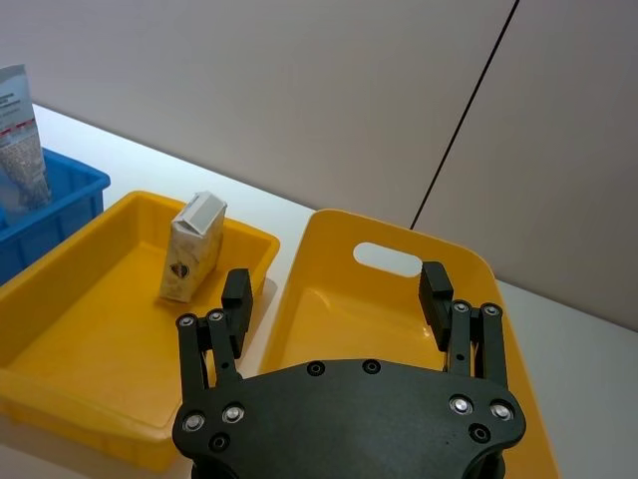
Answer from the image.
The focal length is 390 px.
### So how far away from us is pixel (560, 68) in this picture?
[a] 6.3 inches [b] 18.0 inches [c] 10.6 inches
b

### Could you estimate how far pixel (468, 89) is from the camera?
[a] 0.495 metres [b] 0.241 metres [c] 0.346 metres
a

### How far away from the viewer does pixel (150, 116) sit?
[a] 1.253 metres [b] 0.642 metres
b

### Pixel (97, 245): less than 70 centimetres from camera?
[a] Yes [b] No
a

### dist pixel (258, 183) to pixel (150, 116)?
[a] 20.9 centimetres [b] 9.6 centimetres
a

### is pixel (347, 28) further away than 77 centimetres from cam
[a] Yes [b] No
b

